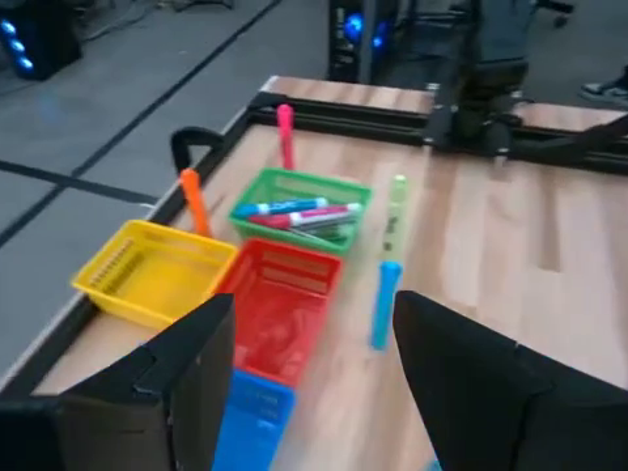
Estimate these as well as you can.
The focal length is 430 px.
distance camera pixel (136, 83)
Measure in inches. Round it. 112 in.
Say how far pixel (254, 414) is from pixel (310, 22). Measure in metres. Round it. 3.60 m.
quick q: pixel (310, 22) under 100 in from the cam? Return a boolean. False
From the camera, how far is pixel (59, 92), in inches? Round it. 111 in.
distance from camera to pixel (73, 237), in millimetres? 1784 mm.
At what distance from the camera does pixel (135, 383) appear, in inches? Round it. 2 in.
